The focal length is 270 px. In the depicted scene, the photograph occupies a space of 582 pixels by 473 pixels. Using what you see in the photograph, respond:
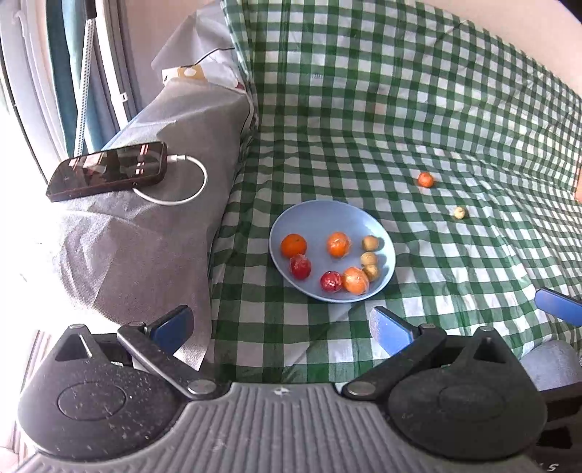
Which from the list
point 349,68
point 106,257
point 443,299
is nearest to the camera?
point 106,257

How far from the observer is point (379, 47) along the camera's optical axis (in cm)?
52.2

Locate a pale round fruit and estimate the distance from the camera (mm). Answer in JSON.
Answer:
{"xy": [459, 212], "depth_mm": 484}

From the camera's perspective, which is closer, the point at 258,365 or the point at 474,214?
the point at 258,365

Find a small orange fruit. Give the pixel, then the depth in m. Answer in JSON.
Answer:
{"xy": [425, 179], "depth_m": 0.538}

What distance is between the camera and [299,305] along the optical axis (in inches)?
14.02

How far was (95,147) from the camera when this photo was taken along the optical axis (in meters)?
0.651

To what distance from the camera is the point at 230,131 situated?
0.450m

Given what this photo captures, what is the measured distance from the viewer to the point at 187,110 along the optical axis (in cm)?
38.7

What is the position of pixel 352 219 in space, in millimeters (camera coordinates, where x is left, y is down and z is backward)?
(-117, -40, -450)

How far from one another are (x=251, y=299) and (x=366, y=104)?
57.7cm

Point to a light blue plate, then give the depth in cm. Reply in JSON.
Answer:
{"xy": [327, 218], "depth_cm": 45.0}

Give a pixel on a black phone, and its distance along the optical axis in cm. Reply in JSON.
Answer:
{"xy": [109, 175], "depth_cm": 25.3}

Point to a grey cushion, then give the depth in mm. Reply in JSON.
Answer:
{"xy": [145, 226], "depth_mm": 247}

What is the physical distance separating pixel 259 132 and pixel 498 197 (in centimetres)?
65.9

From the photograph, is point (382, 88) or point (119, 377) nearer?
point (119, 377)

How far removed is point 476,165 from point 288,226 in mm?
609

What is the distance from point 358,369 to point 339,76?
0.639 meters

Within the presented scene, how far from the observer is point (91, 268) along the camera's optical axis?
7.73 inches

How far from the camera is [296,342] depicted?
1.056ft

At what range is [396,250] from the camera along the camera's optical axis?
0.428m

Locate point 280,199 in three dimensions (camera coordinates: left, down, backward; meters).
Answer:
(0.005, -0.078, -0.488)
